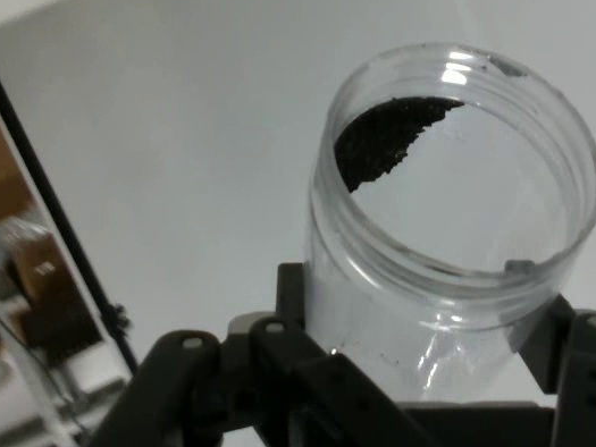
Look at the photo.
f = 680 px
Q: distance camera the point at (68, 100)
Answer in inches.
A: 38.2 in
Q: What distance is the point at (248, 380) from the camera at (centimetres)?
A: 14.1 cm
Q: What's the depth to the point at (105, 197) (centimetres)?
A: 97.5 cm
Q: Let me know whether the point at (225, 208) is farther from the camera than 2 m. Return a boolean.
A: false
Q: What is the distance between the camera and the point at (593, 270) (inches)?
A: 34.4 in
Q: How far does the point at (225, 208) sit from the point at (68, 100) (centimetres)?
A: 27.0 cm
